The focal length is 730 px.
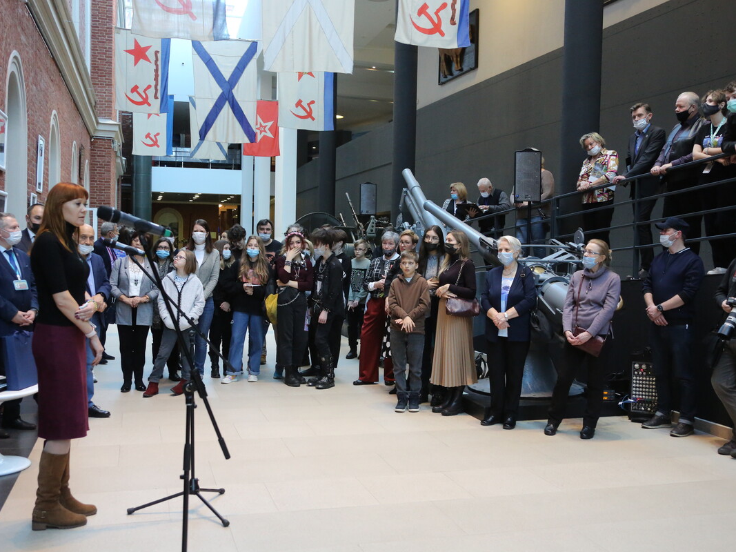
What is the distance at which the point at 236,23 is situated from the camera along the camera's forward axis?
28314 millimetres

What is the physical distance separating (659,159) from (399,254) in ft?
9.68

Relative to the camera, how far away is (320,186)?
2325 cm

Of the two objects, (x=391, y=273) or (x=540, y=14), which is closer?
(x=391, y=273)

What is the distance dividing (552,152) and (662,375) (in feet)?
23.4

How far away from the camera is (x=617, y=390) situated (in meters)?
7.38

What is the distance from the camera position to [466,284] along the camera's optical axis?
7.02 m

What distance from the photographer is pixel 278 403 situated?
7.59m

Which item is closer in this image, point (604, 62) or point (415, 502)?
point (415, 502)

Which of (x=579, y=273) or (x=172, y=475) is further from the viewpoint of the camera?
(x=579, y=273)

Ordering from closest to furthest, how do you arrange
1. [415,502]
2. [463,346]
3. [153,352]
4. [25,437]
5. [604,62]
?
[415,502] → [25,437] → [463,346] → [153,352] → [604,62]

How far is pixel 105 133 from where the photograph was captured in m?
21.6

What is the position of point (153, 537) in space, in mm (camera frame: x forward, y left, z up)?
(3862, 1132, -1382)

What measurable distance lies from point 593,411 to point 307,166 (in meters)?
26.4

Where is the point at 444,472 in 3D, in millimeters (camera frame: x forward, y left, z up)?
(5114, -541, -1390)

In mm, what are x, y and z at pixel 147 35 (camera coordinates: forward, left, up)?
(9318, 2809, 3062)

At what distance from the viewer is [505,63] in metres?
14.7

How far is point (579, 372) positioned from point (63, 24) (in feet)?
30.9

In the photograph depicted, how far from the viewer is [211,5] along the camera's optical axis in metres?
9.50

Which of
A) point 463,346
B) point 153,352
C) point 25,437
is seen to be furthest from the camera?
point 153,352

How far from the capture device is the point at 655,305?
6.40 m

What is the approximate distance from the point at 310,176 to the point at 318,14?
2184 cm

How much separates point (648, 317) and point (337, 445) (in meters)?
3.39
